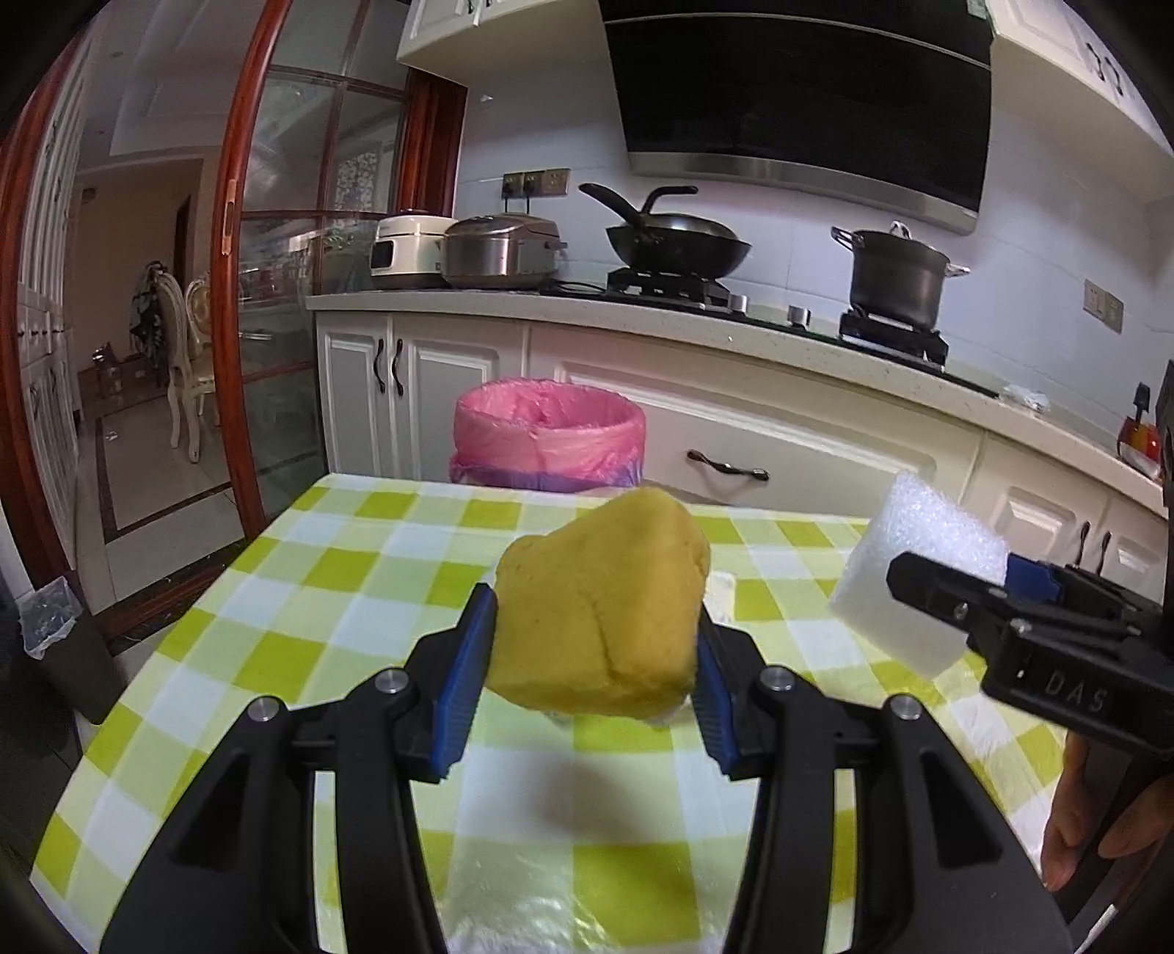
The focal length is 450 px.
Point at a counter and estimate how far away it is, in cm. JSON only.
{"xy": [353, 558], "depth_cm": 35.0}
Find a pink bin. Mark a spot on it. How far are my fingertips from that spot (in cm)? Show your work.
Where the fingertips would meet: at (584, 601), depth ≈ 13.1 cm
Pink bin: at (549, 434), depth ≈ 47.9 cm
Ahead = object depth - fingertip depth = 47.9 - 13.1 = 34.8 cm
Right of the fingertips ≈ -3.8 cm
Down from the fingertips ≈ -8.7 cm
Total distance = √(ahead² + right² + down²) = √(34.8² + (-3.8)² + (-8.7)²) = 36.1 cm
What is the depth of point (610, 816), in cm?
18.0
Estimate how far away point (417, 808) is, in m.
0.170
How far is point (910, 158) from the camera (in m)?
0.591
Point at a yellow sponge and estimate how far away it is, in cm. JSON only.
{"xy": [599, 610], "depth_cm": 10.1}
